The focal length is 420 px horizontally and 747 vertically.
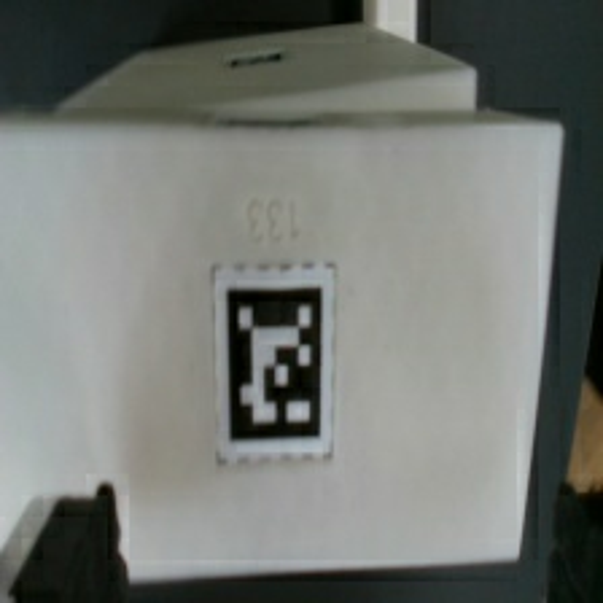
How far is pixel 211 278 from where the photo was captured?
3.35 inches

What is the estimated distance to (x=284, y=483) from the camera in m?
0.095

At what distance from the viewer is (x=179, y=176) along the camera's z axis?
8.1 centimetres

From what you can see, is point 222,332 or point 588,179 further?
point 588,179

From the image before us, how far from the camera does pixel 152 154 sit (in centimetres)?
8.0

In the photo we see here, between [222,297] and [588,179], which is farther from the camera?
[588,179]

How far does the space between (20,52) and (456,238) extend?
23.6 cm

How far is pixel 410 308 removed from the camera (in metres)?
0.091

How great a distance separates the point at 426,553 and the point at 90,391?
0.079m

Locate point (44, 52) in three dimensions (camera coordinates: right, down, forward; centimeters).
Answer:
(-13.8, -7.3, 22.5)

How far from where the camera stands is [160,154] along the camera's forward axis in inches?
3.14

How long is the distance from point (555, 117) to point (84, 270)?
10.73 inches

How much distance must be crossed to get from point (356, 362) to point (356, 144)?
0.086 ft

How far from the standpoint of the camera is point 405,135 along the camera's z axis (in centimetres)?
8.4

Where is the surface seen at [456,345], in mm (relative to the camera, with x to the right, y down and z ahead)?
(33, 6, 94)

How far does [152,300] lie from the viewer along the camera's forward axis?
8.5 cm

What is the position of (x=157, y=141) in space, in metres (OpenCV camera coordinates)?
(-0.028, -0.016, 0.079)

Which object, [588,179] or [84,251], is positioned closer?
[84,251]

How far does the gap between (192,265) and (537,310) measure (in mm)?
74

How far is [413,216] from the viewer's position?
0.285ft

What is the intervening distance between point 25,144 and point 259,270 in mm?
44
